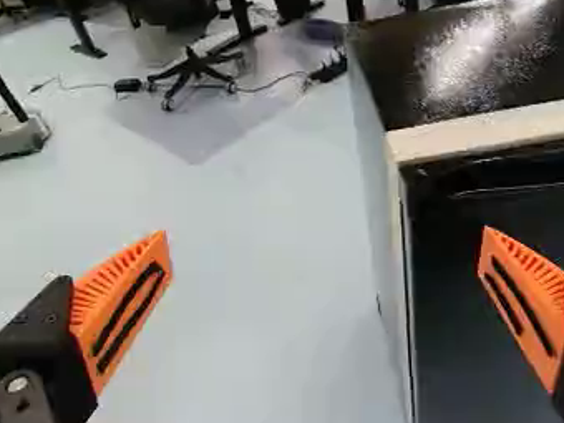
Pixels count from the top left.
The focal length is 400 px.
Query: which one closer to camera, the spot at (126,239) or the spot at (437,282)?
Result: The spot at (437,282)
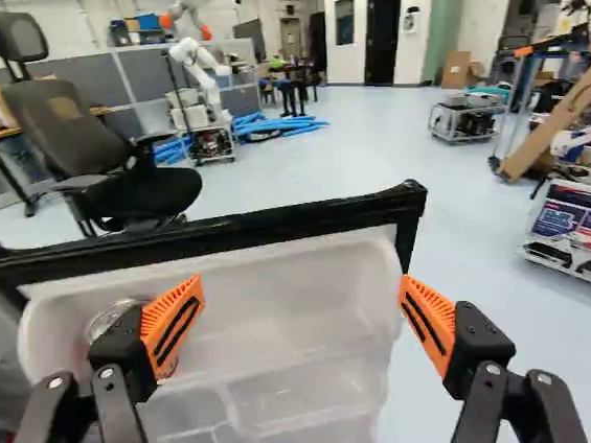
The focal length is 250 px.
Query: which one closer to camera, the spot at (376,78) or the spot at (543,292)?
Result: The spot at (543,292)
